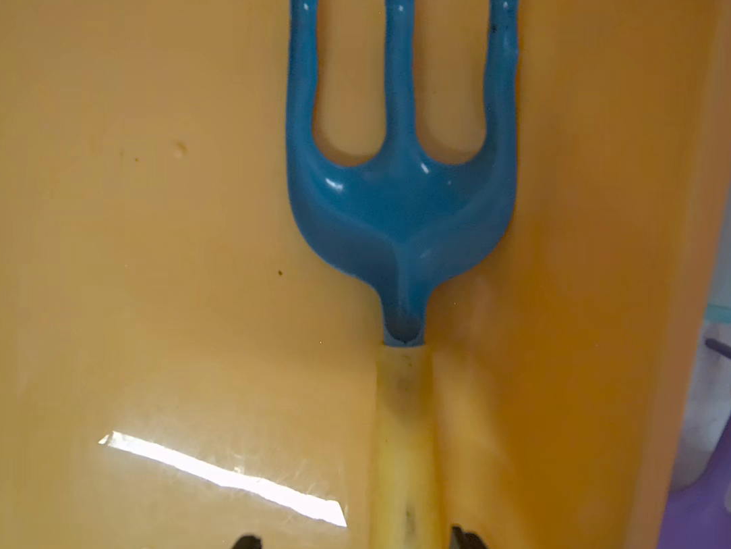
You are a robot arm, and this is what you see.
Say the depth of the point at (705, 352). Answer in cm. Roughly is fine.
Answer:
16 centimetres
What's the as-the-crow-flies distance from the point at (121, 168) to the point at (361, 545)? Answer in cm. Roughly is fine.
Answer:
15 centimetres
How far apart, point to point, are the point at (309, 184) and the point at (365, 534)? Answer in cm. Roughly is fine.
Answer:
12 centimetres
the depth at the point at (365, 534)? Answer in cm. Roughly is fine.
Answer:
16 centimetres
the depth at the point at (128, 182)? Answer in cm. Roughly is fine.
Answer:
15 centimetres
